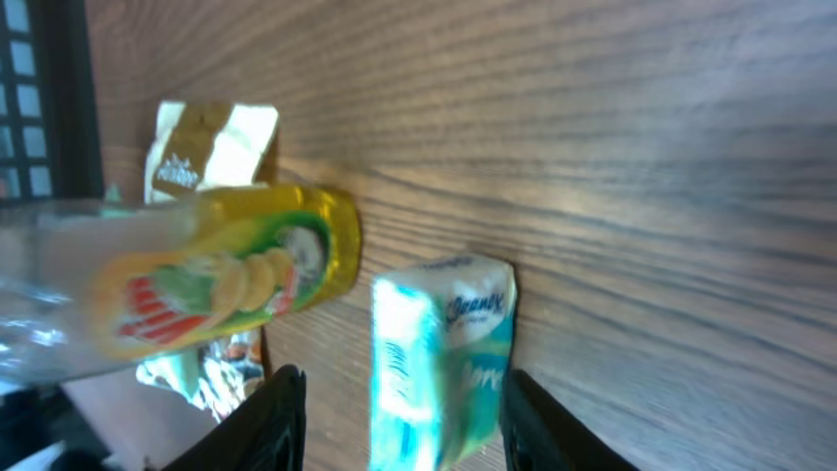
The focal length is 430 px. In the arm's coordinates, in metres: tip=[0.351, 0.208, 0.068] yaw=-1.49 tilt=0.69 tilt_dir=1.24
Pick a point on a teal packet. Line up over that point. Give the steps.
Teal packet: pixel (442, 301)
Where the gripper would land: (542, 300)
Error right in the picture ≈ -0.013 m
Error up in the picture ≈ 0.009 m
Picture right, in the arm's axes = (cos(yaw), sin(yaw)) = (cos(-1.49), sin(-1.49)) = (0.081, -0.997)
Picture up, in the arm's axes = (-sin(yaw), cos(yaw)) = (0.997, 0.081)
Move = error right · picture right + error up · picture up = -0.013 · (0.081, -0.997) + 0.009 · (0.997, 0.081) = (0.008, 0.014) m
Target = tip + move = (0.351, 0.208) + (0.008, 0.014) = (0.359, 0.222) m
Length of the move = √(0.008² + 0.014²) = 0.016 m
Lined up before moving (within 0.02 m)? 0.016 < 0.02, so yes
